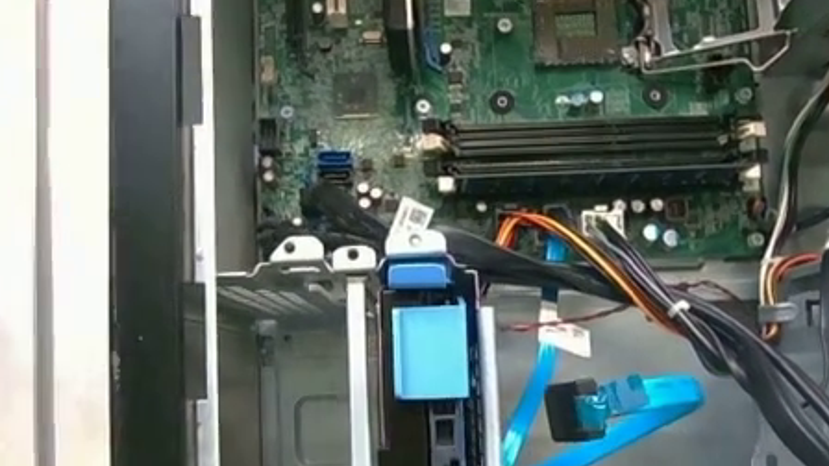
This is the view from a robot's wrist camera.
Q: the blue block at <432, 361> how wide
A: 21 mm
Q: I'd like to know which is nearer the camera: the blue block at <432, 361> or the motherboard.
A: the blue block
